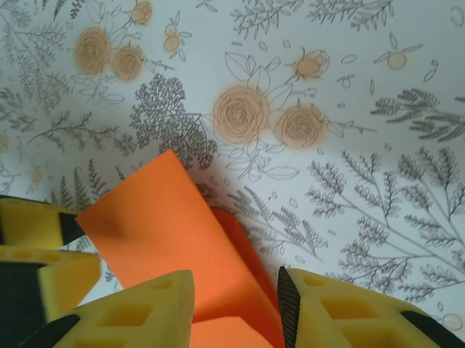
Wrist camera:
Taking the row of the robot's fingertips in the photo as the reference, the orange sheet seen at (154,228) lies above it.
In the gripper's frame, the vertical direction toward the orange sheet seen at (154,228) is down.
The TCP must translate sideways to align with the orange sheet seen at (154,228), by 0.053 m left.
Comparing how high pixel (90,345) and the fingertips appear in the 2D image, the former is lower.
